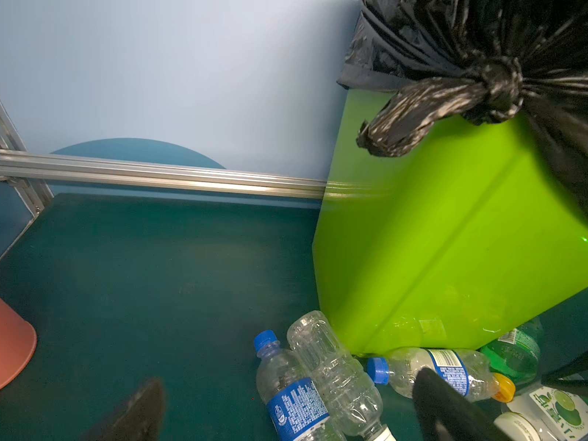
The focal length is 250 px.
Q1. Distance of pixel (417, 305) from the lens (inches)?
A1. 10

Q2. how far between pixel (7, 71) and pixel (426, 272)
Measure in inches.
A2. 24

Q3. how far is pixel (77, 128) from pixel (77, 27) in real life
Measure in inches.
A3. 6

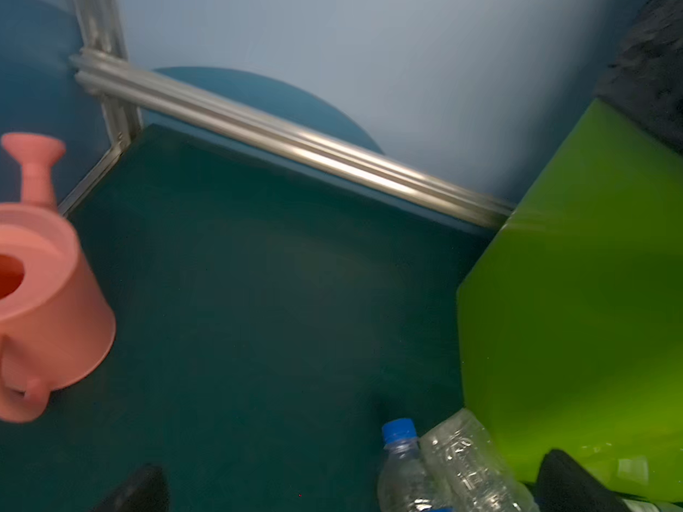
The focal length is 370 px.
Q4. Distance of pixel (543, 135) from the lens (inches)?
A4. 17

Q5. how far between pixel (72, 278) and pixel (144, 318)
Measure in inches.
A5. 4

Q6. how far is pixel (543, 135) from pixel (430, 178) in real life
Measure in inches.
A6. 5

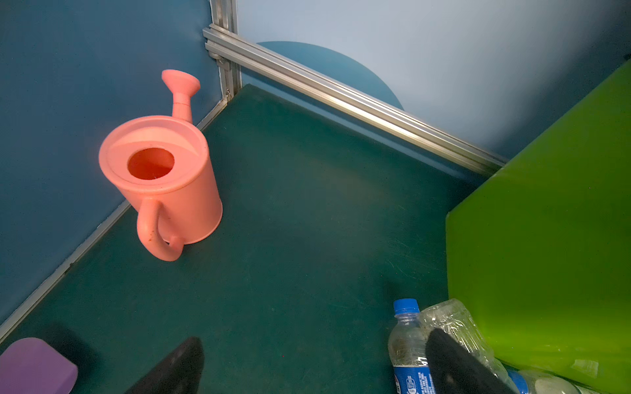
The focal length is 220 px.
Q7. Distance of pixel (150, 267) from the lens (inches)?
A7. 11

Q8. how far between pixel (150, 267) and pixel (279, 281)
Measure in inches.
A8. 6

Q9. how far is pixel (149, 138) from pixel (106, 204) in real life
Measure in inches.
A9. 7

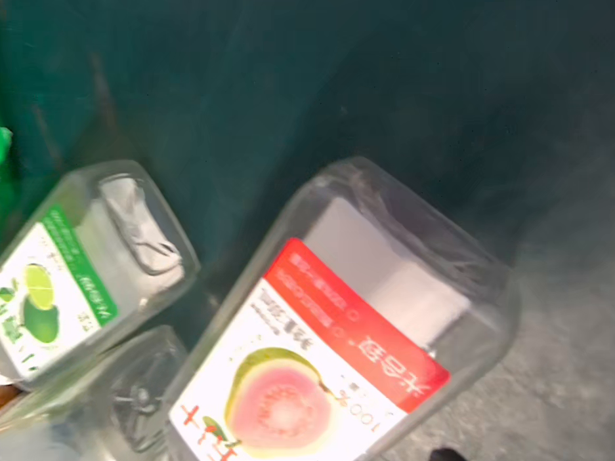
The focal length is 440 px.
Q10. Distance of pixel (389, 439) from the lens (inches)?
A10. 5

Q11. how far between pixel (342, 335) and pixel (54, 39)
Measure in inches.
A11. 7

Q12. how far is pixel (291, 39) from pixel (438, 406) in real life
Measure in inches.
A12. 5

